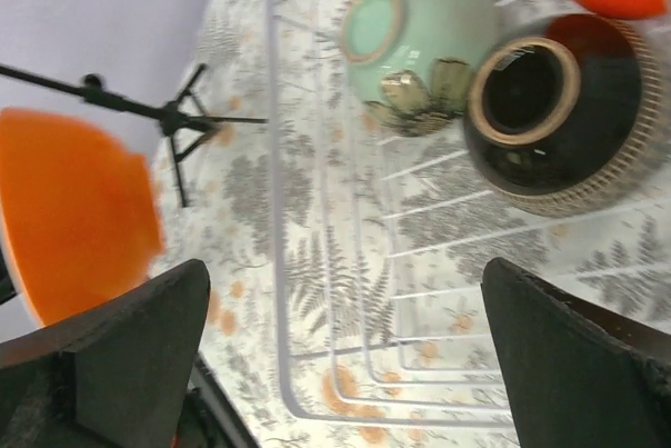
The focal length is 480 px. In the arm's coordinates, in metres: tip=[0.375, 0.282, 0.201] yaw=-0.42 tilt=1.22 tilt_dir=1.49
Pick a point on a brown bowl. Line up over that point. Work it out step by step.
Brown bowl: pixel (556, 116)
Where the gripper would land: (567, 287)
Error right in the picture ≈ 0.032 m, ignoring height (the point only appears left of the landing spot because of the viewpoint)
Error up in the picture ≈ 0.075 m
Picture right, in the arm's axes = (cos(yaw), sin(yaw)) = (cos(-0.42), sin(-0.42)) = (0.913, -0.408)
Picture up, in the arm's axes = (-sin(yaw), cos(yaw)) = (0.408, 0.913)
Move = error right × picture right + error up × picture up = 0.032 × (0.913, -0.408) + 0.075 × (0.408, 0.913) = (0.060, 0.055) m
Target = tip + move = (0.375, 0.282) + (0.060, 0.055) = (0.435, 0.337) m
Length of the move = √(0.060² + 0.055²) = 0.081 m
Lined up before the move (within 0.02 m)? 0.081 ≥ 0.02, so no
